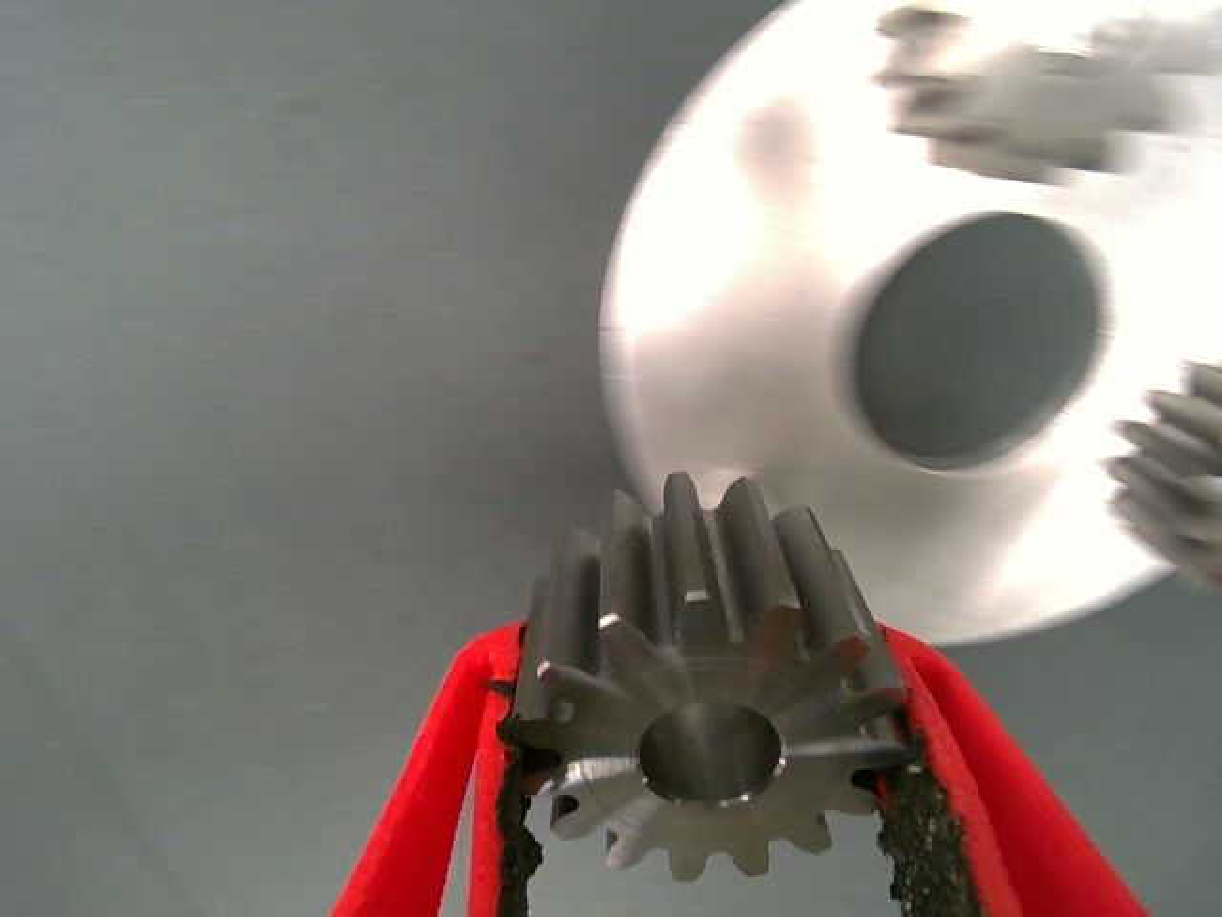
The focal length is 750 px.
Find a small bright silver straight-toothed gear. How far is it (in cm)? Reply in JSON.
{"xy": [711, 688], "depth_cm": 7.4}
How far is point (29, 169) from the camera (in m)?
0.13
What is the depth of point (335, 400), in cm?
15.2
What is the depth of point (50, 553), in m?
0.17
